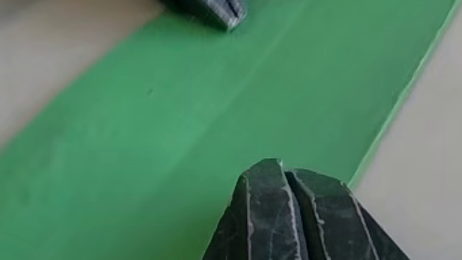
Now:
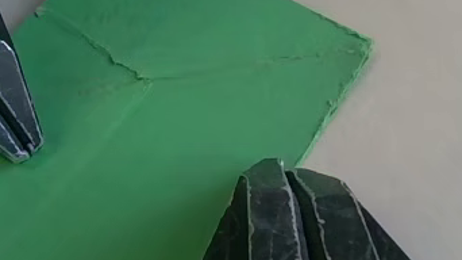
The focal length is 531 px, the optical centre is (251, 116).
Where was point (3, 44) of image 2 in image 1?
out of view
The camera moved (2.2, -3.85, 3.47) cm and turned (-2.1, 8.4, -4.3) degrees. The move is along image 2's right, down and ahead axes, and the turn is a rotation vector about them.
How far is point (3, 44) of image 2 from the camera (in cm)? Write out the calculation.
In image 1: out of view, so can't triangulate
Estimated depth ≈ 10.0 cm
